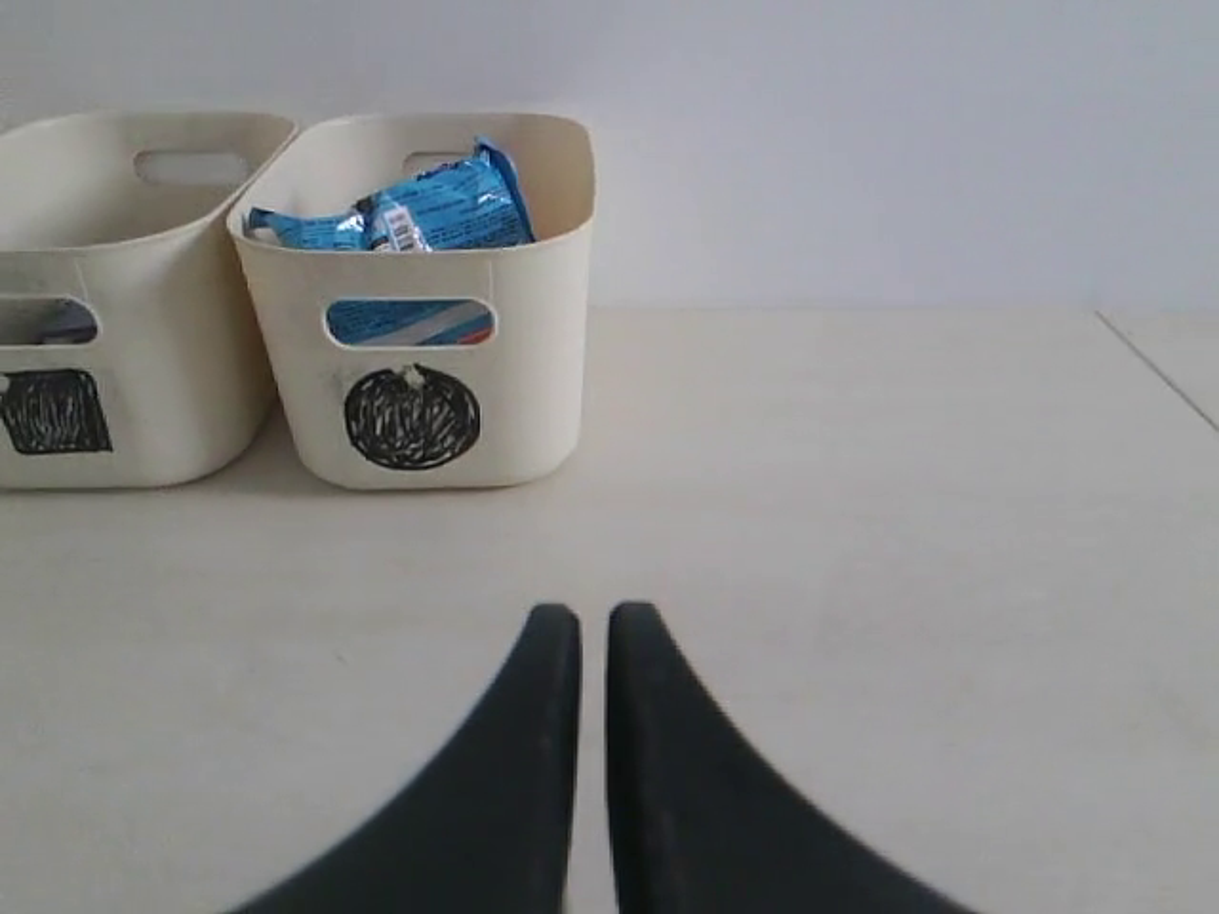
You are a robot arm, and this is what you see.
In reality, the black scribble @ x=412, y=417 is 66 mm wide.
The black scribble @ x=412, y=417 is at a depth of 468 mm.
